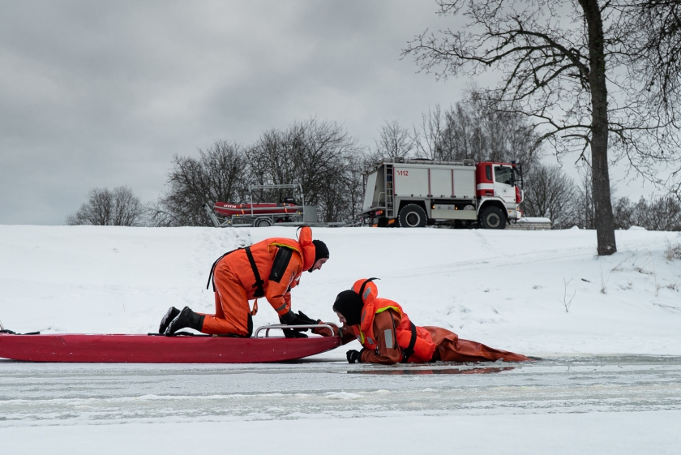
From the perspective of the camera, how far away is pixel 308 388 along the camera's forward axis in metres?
4.05

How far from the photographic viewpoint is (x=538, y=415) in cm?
304

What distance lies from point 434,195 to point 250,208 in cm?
869

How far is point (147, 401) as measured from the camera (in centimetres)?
337

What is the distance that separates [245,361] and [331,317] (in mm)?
5453

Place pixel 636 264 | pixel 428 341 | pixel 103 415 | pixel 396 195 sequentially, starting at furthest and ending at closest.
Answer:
pixel 396 195, pixel 636 264, pixel 428 341, pixel 103 415

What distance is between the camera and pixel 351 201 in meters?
42.8

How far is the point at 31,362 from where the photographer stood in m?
5.97

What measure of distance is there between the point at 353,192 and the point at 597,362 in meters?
37.2

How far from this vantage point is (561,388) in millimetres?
4052

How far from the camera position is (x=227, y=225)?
28.6m

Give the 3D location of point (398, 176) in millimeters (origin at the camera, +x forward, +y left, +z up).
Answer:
(25332, -2377, 2110)

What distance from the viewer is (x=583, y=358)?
250 inches

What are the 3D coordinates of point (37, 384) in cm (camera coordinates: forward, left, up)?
(417, 210, -109)

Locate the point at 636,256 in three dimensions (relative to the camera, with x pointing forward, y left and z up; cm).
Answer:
(1473, -695, -68)

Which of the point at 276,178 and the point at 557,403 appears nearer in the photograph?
the point at 557,403

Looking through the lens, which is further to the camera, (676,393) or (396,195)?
(396,195)

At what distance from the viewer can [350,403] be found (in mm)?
3384

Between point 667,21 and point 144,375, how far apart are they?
13409 millimetres

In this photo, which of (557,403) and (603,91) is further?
(603,91)

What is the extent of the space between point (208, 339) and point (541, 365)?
3.14m

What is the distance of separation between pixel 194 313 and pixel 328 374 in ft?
6.46

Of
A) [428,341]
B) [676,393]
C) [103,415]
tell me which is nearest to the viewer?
[103,415]
